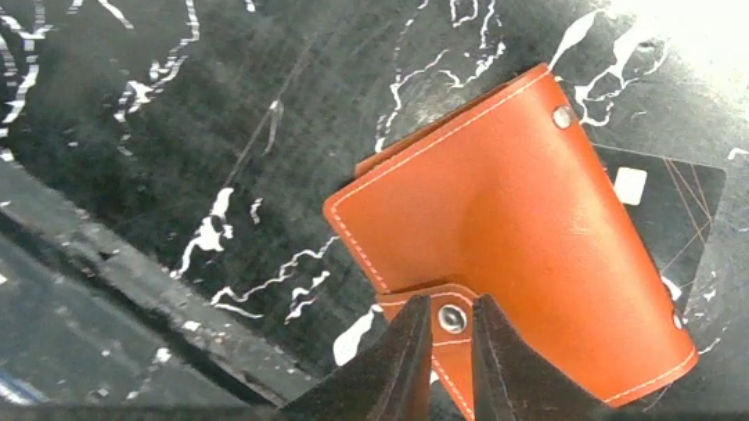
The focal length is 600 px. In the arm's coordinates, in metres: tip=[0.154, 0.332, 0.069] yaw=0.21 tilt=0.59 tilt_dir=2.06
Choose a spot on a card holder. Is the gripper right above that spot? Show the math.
Card holder: at (478, 212)
Where the gripper would land: (472, 254)
Offset right in the picture ≈ 0.002 m
Offset up in the picture ≈ 0.014 m
Picture right, in the arm's axes = (cos(yaw), sin(yaw)) = (cos(0.21), sin(0.21)) = (0.978, 0.208)
Picture up, in the arm's axes = (-sin(yaw), cos(yaw)) = (-0.208, 0.978)
Move = offset right × picture right + offset up × picture up = 0.002 × (0.978, 0.208) + 0.014 × (-0.208, 0.978) = (-0.001, 0.014) m
Target = tip + move = (0.154, 0.332) + (-0.001, 0.014) = (0.153, 0.346) m
Length of the move = √((-0.001)² + 0.014²) = 0.014 m
Lined up (within 0.02 m)? 0.014 < 0.02, so yes
